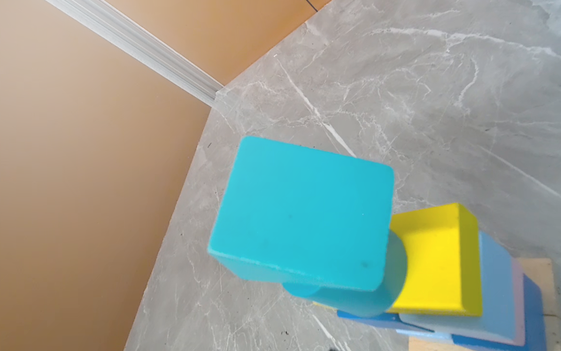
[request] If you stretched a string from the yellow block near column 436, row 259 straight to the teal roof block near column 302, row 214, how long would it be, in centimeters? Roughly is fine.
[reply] Estimated: 5 centimetres.
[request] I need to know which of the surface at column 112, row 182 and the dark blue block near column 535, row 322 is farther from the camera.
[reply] the surface at column 112, row 182
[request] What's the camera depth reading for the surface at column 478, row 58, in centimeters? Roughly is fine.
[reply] 23 centimetres, roughly.
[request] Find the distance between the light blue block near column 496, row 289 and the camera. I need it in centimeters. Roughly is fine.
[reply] About 10 centimetres.
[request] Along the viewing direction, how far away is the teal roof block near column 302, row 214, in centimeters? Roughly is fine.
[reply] That's 7 centimetres.
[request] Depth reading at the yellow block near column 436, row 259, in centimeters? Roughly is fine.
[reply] I'd estimate 9 centimetres.
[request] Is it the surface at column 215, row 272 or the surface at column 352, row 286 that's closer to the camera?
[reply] That would be the surface at column 352, row 286.
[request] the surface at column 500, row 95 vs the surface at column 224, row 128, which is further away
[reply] The surface at column 224, row 128 is the farther one.
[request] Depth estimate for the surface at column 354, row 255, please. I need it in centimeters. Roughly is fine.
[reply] Somewhere near 7 centimetres.
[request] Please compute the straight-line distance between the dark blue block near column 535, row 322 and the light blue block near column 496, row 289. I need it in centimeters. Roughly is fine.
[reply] Close to 5 centimetres.
